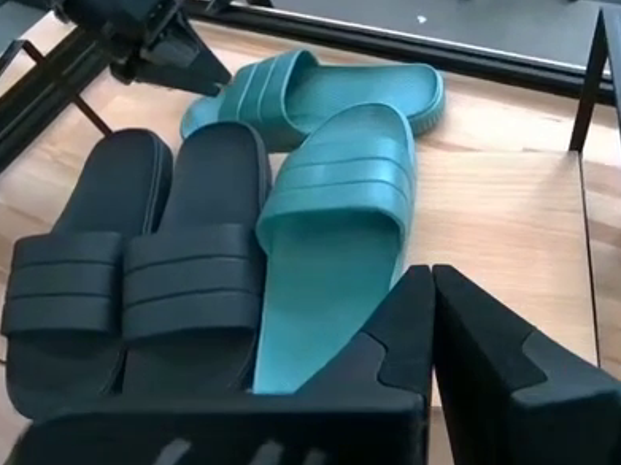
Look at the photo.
In the real world, how wide is the wide strap at (194,269)? Roughly is fine. Don't use digits. Ninety millimetres.
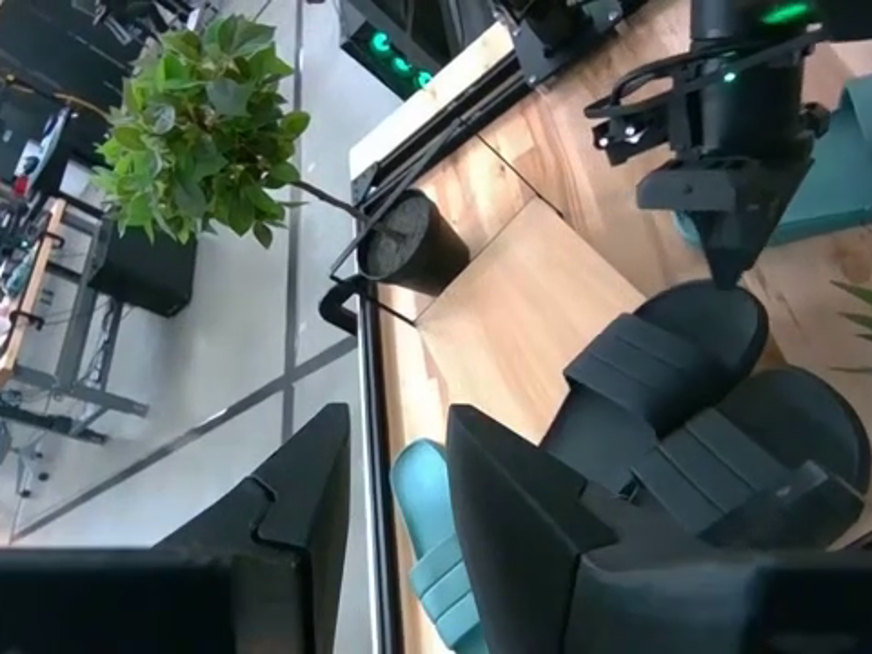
In the real world, how wide is the strap at (638,366)? Roughly is fine. Don't use digits. Sixty-three millimetres.
